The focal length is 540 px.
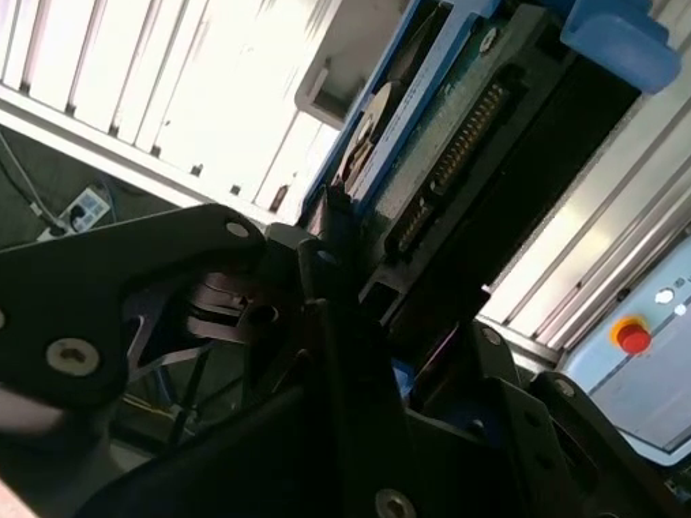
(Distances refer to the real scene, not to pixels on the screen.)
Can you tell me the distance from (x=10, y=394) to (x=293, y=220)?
47.7 centimetres

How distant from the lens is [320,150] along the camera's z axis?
1.647 feet

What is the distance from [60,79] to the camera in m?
0.47

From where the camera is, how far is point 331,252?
12.2 centimetres

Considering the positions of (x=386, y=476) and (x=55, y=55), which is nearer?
(x=386, y=476)

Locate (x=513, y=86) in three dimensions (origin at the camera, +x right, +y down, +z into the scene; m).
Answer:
(0.032, -0.033, 0.103)

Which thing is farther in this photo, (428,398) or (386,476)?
(428,398)

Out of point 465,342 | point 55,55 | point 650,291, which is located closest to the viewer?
point 465,342

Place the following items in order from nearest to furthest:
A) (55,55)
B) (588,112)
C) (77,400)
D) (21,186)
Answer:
(77,400) < (588,112) < (55,55) < (21,186)

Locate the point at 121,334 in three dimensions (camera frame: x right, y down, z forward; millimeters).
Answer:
(-31, 11, 75)

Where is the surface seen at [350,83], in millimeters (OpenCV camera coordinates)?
(5, -148, 464)

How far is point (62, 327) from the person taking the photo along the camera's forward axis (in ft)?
0.23

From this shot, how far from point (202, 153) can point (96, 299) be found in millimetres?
449

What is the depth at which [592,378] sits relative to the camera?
574 mm

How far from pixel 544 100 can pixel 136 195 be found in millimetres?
1426

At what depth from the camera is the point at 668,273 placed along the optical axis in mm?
516

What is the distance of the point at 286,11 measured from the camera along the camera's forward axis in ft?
1.46

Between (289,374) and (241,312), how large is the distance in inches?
0.93

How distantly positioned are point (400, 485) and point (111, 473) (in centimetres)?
3.7

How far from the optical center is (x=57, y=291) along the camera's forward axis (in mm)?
76

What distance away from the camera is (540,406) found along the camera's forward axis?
98 millimetres

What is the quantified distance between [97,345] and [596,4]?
0.09m

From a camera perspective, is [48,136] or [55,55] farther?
[48,136]
